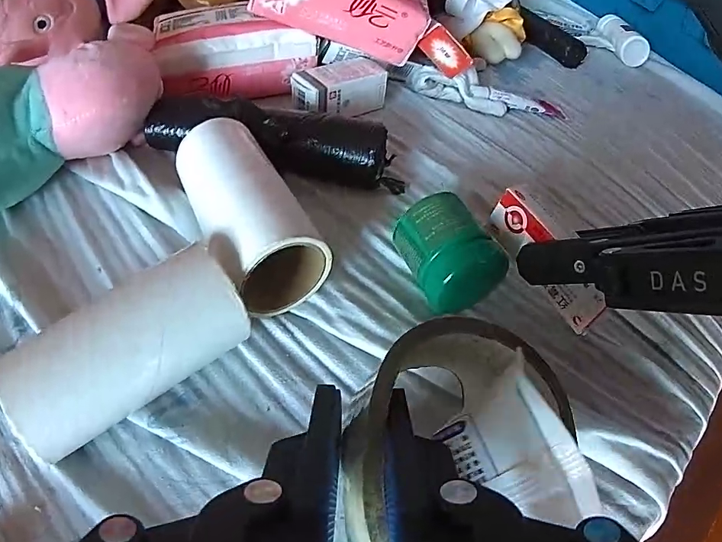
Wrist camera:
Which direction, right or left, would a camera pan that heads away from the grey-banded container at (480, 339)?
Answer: left
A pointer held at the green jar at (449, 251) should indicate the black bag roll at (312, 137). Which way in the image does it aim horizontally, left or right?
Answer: left
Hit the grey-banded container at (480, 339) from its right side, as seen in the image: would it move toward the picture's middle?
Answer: yes
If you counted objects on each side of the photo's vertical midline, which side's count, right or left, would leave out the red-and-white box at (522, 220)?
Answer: left
